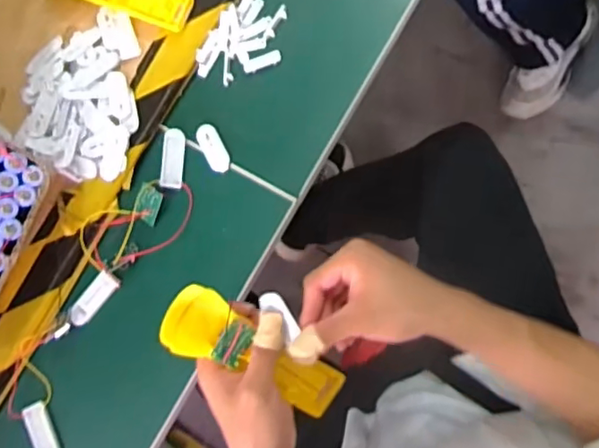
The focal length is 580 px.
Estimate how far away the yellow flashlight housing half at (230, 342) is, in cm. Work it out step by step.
Edges: (166, 308), (337, 393)
True size ≈ 15.5 cm
Size in the image = √((337 − 166)² + (393 − 308)²) = 191 px
Depth = focal length × true size ÷ size in the image = 580 × 15.5 ÷ 191 = 47.1 cm
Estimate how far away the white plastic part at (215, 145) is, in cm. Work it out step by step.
Edges: (201, 125), (224, 172)
True size ≈ 5.2 cm
Size in the image = √((224 − 201)² + (172 − 125)²) = 52 px
Depth = focal length × true size ÷ size in the image = 580 × 5.2 ÷ 52 = 58.0 cm
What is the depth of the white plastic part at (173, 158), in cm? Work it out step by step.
Edges: (176, 128), (169, 188)
True size ≈ 6.0 cm
Size in the image = √((176 − 169)² + (188 − 128)²) = 60 px
Depth = focal length × true size ÷ size in the image = 580 × 6.0 ÷ 60 = 58.0 cm
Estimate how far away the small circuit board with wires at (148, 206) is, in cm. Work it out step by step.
Edges: (156, 180), (144, 222)
True size ≈ 4.2 cm
Size in the image = √((156 − 144)² + (222 − 180)²) = 44 px
Depth = focal length × true size ÷ size in the image = 580 × 4.2 ÷ 44 = 55.4 cm
